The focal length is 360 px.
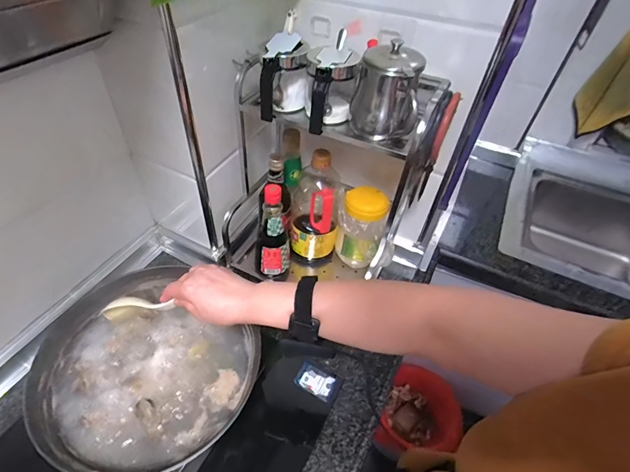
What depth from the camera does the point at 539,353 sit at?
0.965ft

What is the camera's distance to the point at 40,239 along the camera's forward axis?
28.58 inches

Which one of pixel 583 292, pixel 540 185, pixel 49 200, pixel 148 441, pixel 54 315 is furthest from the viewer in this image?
pixel 540 185

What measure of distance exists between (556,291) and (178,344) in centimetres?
80.6

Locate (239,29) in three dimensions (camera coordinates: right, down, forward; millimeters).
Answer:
(-129, -347, 594)

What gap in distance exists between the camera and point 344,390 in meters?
0.643

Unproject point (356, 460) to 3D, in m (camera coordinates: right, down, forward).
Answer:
(0.063, 0.351, 0.562)

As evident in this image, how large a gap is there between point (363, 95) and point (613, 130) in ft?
3.431

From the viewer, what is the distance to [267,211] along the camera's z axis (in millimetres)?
670

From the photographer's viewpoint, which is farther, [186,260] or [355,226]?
[186,260]

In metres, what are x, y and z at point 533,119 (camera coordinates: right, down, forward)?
(0.891, -0.480, 1.524)

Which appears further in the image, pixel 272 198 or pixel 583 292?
pixel 583 292

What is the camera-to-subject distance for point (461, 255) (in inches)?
35.59

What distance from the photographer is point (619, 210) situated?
3.963 ft

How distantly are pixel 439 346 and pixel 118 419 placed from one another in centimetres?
42.2

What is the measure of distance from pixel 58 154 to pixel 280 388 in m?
0.696

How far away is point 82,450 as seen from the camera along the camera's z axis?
1.434 feet

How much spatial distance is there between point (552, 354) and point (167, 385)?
1.512 feet

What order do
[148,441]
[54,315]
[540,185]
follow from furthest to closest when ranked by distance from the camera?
[540,185] → [54,315] → [148,441]

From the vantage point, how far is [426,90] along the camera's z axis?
22.01 inches

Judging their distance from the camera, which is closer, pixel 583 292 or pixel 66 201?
pixel 66 201

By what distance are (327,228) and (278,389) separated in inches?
15.45

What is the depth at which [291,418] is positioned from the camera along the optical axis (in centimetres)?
80.5
